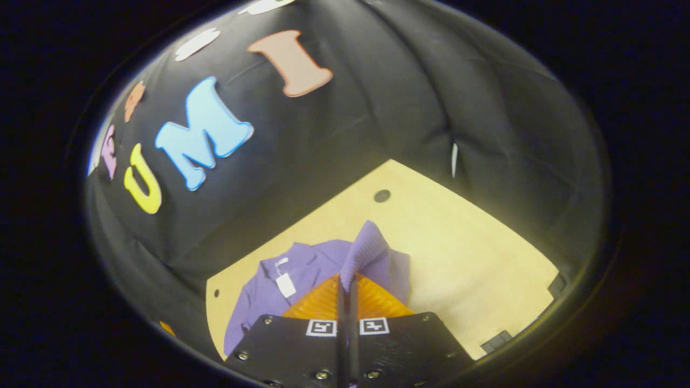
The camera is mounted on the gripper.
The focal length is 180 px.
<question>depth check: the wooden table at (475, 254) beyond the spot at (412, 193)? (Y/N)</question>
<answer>N.</answer>
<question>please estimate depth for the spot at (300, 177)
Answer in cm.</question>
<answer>I'd estimate 54.2 centimetres.</answer>
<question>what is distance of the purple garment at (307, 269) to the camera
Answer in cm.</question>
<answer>Roughly 40.9 centimetres.</answer>
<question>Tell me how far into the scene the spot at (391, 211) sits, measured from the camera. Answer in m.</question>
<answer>That's 0.446 metres.</answer>
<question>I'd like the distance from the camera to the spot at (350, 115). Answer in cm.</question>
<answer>Roughly 48.9 centimetres.</answer>
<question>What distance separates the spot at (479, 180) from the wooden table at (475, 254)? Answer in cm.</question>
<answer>approx 44.4 centimetres</answer>
